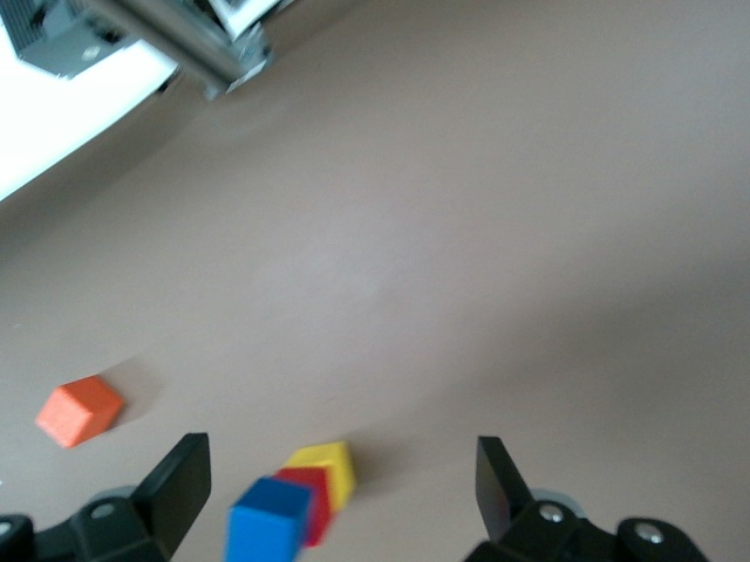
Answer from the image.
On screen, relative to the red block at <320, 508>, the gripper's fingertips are higher.
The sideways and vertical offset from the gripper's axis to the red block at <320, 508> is 35 mm to the left and 150 mm down.
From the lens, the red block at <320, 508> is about 373 mm away.
